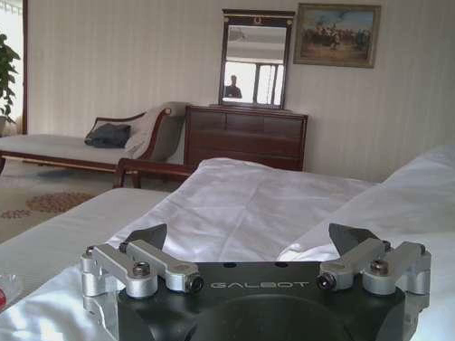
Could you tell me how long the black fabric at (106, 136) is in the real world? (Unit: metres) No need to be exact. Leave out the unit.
0.4

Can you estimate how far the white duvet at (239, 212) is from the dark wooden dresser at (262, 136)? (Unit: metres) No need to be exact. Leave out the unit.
2.3

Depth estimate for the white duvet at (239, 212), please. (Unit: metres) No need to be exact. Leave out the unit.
1.1

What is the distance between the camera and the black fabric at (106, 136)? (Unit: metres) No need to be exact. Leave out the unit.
3.5

